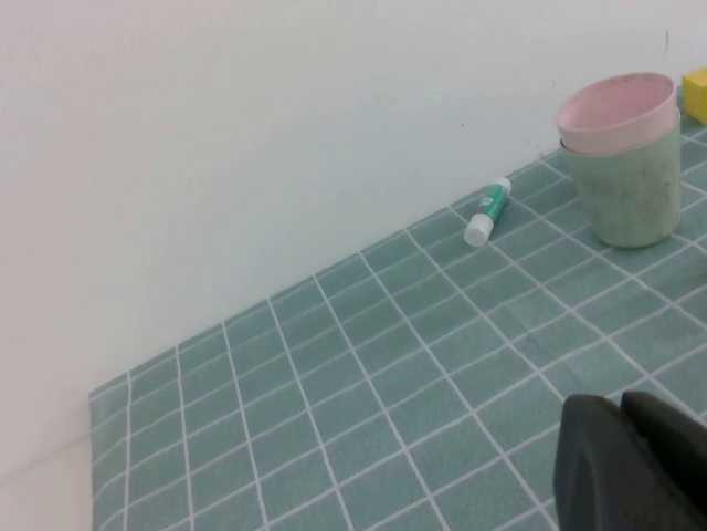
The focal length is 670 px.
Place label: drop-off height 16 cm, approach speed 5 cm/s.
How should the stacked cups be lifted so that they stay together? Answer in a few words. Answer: Grip the lower cup's sides
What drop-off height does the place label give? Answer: The label gives a drop-off height of 16 cm.
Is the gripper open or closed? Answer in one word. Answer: Closed
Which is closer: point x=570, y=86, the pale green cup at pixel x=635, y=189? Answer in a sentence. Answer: Weighing point x=570, y=86 against the pale green cup at pixel x=635, y=189 for camera distance, the nearer is the pale green cup at pixel x=635, y=189.
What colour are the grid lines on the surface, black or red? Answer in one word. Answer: White
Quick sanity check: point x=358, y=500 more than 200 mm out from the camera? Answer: yes
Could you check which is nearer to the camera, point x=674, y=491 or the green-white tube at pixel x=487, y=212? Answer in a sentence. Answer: Of point x=674, y=491 and the green-white tube at pixel x=487, y=212, the lower depth value goes to point x=674, y=491.
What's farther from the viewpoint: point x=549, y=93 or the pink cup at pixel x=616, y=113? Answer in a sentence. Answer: Of point x=549, y=93 and the pink cup at pixel x=616, y=113, the more distant from the viewpoint is point x=549, y=93.
